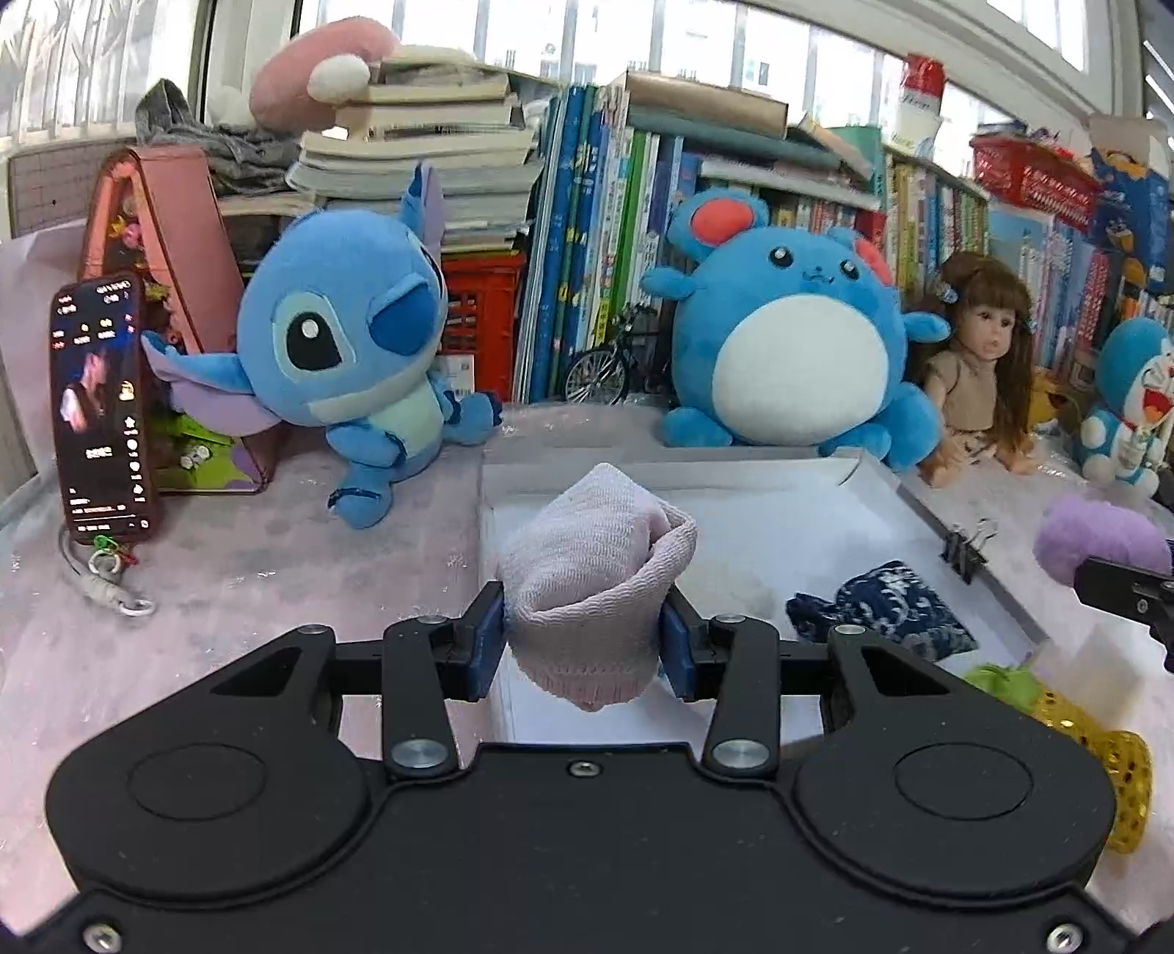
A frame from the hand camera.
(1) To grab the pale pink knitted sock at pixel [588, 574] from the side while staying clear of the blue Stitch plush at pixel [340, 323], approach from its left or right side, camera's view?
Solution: Right
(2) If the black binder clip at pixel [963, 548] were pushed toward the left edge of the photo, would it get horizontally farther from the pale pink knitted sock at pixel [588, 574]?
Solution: No
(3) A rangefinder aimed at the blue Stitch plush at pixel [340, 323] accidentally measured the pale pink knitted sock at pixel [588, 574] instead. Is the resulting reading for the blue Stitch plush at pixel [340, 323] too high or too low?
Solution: Too low
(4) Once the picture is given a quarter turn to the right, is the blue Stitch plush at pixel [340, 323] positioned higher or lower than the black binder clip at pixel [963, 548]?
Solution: Higher
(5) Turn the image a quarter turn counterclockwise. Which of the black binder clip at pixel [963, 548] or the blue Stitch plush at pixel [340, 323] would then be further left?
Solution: The blue Stitch plush
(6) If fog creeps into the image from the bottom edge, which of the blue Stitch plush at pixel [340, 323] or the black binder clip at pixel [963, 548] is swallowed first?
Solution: The black binder clip
